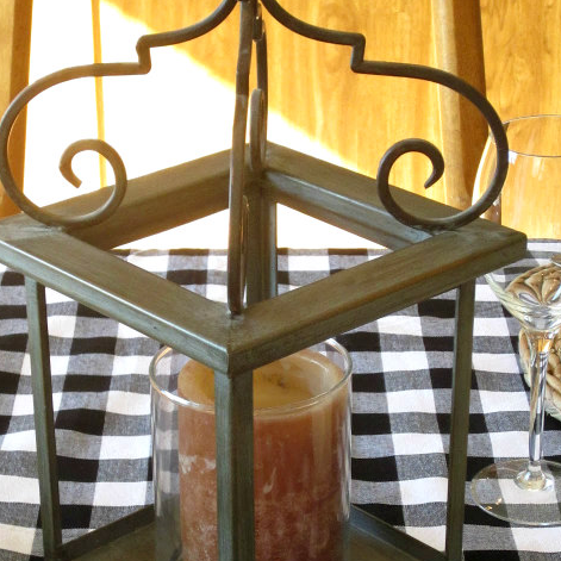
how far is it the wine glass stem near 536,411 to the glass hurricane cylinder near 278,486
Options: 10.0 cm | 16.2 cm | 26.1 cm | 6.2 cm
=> 26.1 cm
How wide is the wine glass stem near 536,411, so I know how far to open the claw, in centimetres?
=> 0.9 cm
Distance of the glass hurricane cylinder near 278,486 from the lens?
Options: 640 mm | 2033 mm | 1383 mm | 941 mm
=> 941 mm
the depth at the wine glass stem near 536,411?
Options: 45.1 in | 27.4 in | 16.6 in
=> 45.1 in
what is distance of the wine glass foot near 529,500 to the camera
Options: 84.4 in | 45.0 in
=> 45.0 in
